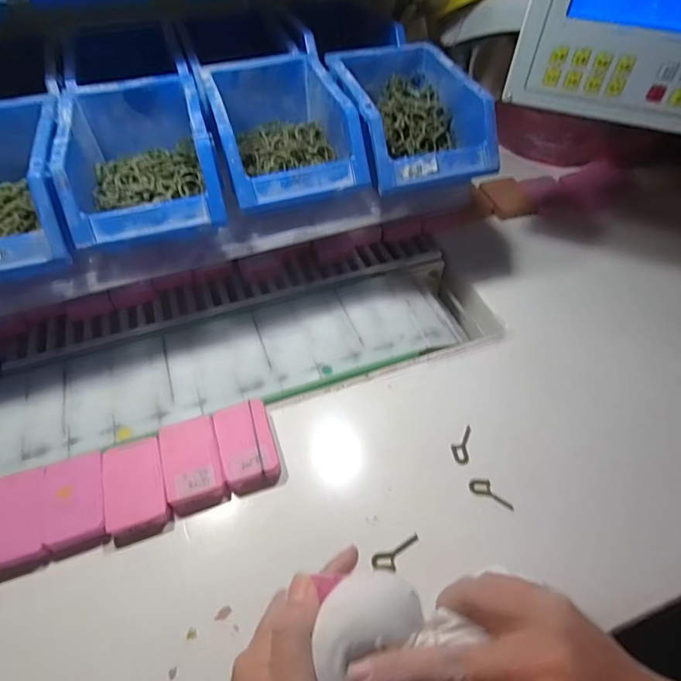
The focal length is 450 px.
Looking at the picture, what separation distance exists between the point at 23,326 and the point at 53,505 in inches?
8.75

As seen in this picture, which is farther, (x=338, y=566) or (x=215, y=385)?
(x=215, y=385)

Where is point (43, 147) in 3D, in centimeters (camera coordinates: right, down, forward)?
(-23.8, -15.5, 36.3)

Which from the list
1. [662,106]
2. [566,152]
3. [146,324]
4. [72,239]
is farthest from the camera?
[566,152]

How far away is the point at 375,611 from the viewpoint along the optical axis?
23.1 centimetres

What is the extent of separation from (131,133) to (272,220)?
182 millimetres

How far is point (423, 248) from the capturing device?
56.8 cm

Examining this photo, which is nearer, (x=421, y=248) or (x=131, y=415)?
(x=131, y=415)

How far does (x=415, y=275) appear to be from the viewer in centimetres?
53.8

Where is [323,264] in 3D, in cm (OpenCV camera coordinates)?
(-2.0, -9.2, 54.5)

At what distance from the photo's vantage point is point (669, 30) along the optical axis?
1.193ft

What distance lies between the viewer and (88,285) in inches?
15.08

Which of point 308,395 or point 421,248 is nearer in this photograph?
point 308,395

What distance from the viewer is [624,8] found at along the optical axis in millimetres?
365

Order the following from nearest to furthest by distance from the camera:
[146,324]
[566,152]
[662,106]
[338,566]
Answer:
1. [338,566]
2. [662,106]
3. [146,324]
4. [566,152]

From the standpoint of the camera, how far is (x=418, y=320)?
19.15 inches

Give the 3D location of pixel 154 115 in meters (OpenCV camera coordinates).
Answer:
(-0.189, -0.229, 0.460)

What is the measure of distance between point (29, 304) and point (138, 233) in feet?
0.385

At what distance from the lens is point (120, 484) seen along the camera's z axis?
0.362 metres

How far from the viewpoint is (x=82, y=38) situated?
0.503m

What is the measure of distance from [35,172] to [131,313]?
18.6 cm

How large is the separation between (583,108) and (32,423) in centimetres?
58.0

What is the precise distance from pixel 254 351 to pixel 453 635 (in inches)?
11.95
